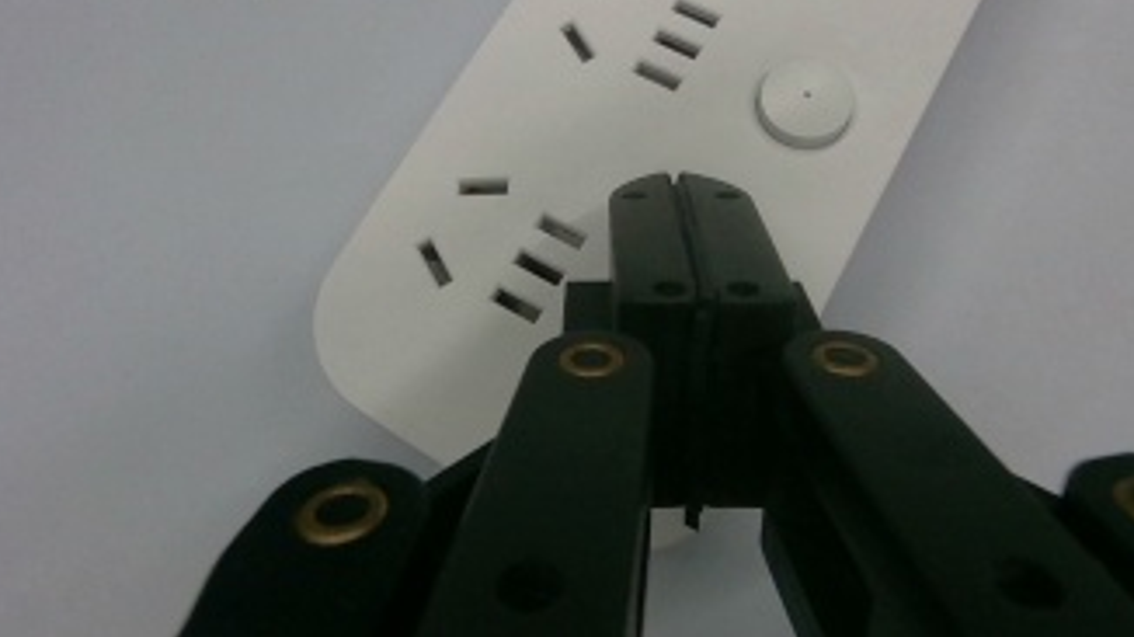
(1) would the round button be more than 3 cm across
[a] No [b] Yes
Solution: a
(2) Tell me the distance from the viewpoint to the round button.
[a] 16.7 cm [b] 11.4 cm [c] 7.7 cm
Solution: b
